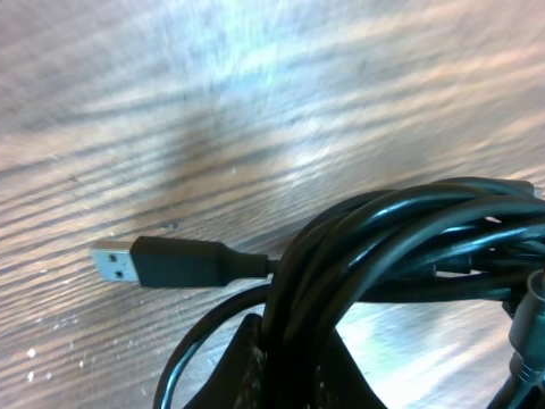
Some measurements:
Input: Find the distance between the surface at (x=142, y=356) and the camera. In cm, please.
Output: ~16.4 cm
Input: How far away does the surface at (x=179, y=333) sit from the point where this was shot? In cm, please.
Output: ~16.4 cm
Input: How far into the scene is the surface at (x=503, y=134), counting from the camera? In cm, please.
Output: ~16.5 cm
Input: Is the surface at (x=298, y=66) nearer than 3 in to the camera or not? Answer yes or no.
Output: No
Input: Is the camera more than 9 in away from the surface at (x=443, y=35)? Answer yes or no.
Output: No
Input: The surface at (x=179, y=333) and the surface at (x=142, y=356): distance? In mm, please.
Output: ~19 mm
